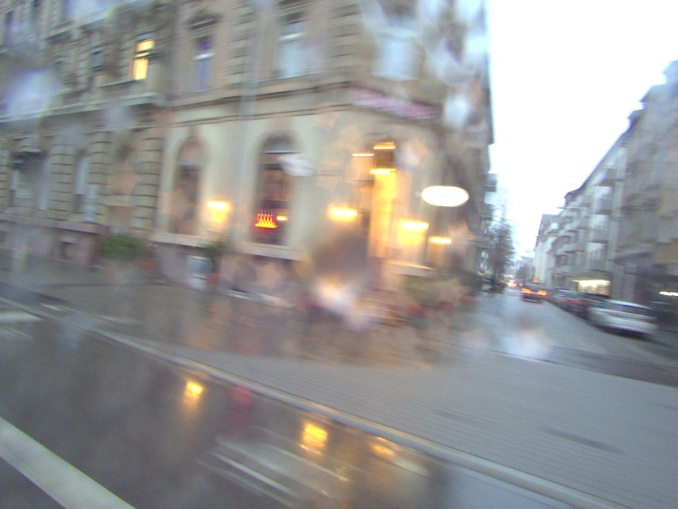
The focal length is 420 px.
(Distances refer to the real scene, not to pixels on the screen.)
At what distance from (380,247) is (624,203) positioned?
31.3 meters

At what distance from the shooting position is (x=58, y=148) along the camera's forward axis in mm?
19609

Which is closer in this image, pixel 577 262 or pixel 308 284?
pixel 308 284

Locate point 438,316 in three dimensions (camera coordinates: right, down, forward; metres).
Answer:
(3.29, 1.97, 13.77)

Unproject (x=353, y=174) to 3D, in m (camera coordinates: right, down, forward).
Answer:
(0.39, -2.15, 11.70)

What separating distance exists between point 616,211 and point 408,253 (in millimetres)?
35418

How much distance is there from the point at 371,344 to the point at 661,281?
82.7 ft

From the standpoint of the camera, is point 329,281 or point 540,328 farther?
point 540,328

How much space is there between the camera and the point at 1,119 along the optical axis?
21.9 m

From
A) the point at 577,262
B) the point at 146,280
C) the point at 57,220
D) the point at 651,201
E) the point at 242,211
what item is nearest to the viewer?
the point at 242,211

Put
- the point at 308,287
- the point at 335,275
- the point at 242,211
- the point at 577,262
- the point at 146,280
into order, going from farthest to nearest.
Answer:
the point at 577,262 > the point at 146,280 > the point at 242,211 > the point at 335,275 > the point at 308,287

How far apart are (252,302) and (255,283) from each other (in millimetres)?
861

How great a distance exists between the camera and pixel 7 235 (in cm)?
2195

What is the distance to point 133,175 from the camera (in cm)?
1719

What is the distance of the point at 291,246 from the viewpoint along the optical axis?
1237 cm

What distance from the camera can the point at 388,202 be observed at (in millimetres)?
13249

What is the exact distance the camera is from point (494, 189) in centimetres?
970

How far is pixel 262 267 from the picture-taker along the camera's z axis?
12922 millimetres

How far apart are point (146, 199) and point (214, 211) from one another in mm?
3652

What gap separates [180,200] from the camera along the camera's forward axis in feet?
50.6

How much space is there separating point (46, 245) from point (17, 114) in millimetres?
6983

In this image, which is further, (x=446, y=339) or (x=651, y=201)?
(x=651, y=201)

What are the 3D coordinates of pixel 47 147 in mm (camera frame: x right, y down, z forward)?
(-14230, -4992, 20461)
